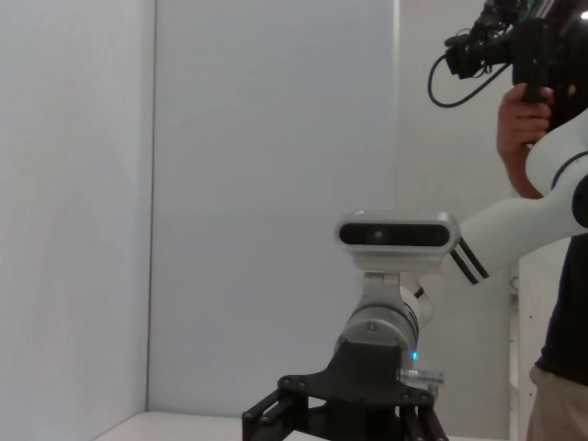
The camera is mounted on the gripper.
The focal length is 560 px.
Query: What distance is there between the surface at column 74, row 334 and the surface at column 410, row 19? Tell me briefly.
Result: Around 1.297 m.
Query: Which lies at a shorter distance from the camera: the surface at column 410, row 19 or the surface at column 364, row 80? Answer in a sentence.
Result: The surface at column 364, row 80 is nearer.
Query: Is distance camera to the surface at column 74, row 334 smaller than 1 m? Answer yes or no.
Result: Yes
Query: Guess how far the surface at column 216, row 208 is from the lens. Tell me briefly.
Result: 0.829 m, roughly.
